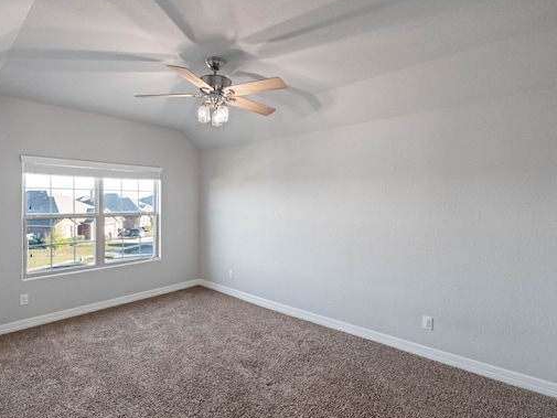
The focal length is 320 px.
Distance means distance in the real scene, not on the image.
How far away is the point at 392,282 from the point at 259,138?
2447mm

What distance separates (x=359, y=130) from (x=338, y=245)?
129 centimetres

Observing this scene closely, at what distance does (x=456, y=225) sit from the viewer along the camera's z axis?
301 cm

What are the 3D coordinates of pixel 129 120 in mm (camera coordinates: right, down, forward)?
(-2043, -1206, 4290)

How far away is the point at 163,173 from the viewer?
4764 mm

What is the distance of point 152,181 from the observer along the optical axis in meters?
4.73

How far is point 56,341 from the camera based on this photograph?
3135 millimetres

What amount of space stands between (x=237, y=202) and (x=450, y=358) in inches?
123

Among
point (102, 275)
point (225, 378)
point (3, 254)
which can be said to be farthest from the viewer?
point (102, 275)

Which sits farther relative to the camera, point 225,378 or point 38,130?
point 38,130

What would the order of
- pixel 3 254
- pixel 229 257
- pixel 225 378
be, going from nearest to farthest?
pixel 225 378, pixel 3 254, pixel 229 257

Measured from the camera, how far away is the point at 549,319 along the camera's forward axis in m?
2.60

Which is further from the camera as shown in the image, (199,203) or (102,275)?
(199,203)

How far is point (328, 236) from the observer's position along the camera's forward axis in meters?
3.83

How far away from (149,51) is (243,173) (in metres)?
2.47

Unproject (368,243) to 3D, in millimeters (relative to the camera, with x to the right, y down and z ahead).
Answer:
(948, 363, 3521)

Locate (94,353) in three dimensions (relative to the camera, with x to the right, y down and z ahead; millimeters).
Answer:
(-1733, 1354, 2929)

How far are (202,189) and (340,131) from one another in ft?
8.38

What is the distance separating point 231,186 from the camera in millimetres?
4854

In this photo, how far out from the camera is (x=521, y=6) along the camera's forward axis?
1.93 meters

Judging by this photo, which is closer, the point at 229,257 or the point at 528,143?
the point at 528,143

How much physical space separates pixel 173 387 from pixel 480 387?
2.40m

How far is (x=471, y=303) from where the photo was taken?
9.60 feet
